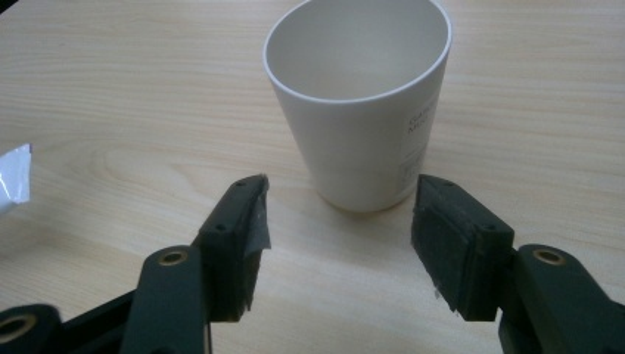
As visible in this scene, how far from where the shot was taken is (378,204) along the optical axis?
184 millimetres

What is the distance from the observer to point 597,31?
239 mm

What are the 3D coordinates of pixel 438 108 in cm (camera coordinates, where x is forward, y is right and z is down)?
(22.9, 9.0, -4.9)

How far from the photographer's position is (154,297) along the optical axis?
2.23 inches

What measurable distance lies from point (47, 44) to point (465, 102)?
0.472 m

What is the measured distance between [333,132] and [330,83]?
2.58 inches

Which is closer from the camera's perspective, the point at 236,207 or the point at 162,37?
the point at 236,207

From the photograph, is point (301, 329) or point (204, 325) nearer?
point (204, 325)

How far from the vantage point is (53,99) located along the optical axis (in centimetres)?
32.3

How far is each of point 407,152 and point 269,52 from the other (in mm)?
76

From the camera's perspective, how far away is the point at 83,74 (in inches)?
13.33

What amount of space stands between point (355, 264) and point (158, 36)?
0.330m

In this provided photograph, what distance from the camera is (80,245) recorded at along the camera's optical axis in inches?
8.74

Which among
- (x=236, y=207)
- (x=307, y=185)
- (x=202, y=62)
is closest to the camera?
(x=236, y=207)

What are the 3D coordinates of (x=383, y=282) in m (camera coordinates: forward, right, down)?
(0.172, 0.039, 0.057)

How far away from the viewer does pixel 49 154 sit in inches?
11.01

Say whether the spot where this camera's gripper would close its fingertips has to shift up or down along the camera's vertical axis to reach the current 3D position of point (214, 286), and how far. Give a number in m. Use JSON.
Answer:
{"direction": "down", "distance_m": 0.018}

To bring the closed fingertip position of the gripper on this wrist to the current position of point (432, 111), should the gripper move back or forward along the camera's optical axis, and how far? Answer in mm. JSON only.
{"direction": "forward", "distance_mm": 26}

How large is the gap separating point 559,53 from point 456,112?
94mm

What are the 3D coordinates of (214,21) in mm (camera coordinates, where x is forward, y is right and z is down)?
(346, -106, -169)

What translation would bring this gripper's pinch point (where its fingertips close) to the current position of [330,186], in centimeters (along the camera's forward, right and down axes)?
(6.6, 0.1, -0.1)

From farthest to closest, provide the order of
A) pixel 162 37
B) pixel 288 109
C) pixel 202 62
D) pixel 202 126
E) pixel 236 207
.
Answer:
pixel 162 37
pixel 202 62
pixel 202 126
pixel 288 109
pixel 236 207

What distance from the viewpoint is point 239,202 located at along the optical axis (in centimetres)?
8.4

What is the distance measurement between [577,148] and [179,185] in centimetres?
26.3

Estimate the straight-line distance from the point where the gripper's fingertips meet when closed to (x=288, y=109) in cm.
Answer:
4.5

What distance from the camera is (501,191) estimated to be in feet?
0.616

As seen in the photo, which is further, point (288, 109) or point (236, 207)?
point (288, 109)
